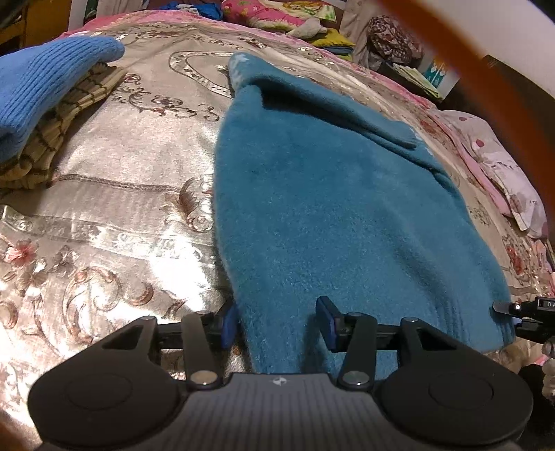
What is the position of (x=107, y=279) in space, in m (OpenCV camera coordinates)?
(-0.109, 0.025, 0.137)

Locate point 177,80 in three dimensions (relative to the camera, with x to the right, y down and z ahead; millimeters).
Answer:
(-142, -223, 290)

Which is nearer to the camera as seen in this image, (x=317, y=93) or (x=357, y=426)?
(x=357, y=426)

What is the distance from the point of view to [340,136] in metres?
0.32

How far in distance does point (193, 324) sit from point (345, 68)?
1.02 m

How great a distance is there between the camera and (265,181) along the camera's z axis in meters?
0.21

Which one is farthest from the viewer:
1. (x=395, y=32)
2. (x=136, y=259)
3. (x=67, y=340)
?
(x=395, y=32)

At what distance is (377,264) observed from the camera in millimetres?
212

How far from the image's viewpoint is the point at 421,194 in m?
0.33

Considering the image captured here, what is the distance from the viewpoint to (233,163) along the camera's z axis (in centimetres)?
20.2

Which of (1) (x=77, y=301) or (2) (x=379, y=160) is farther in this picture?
(2) (x=379, y=160)

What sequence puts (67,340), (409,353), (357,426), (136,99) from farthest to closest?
(136,99)
(67,340)
(409,353)
(357,426)

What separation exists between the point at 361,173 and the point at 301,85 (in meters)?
0.16

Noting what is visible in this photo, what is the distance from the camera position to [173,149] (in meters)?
0.21

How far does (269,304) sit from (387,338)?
74 mm

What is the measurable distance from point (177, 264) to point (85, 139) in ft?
0.55

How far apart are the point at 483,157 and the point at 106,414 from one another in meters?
1.10

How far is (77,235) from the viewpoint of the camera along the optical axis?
0.465 ft

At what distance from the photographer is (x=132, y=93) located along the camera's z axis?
9.43 inches

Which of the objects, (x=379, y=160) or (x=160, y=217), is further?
(x=379, y=160)

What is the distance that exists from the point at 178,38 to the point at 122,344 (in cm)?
68.8

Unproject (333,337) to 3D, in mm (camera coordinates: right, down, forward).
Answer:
(23, 40, 99)

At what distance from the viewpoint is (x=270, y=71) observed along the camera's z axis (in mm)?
296
